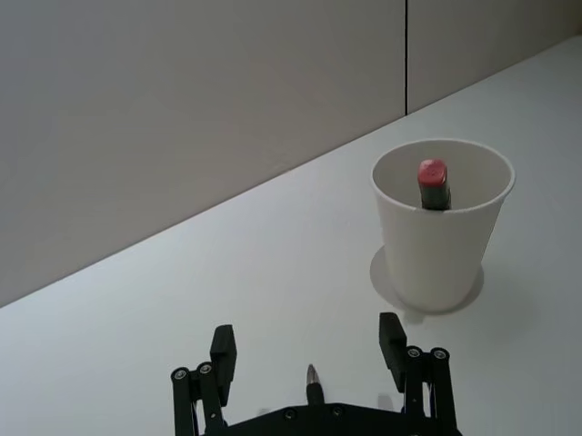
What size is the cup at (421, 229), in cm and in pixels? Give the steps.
Physical span ≈ 12.5 cm
Edges: (396, 292), (457, 140)
Apparent span = sqrt((457 - 396)^2 + (292 - 140)^2) = 164 px
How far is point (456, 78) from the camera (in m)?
0.555
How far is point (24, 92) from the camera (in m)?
0.292
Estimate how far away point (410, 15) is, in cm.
45.6
